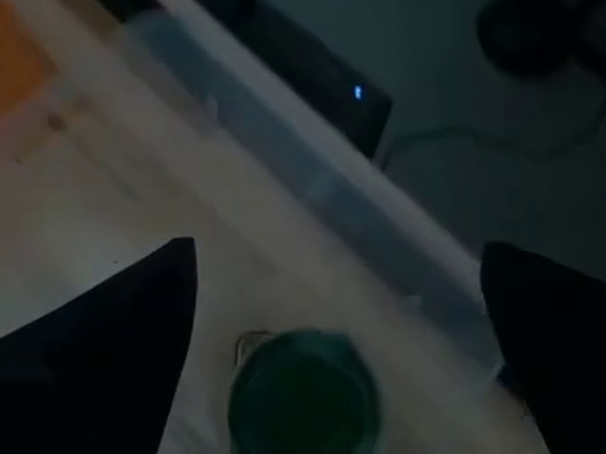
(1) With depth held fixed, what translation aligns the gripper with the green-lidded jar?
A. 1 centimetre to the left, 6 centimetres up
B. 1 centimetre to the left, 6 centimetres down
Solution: B
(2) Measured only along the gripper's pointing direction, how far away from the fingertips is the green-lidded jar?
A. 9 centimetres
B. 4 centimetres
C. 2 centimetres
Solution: C
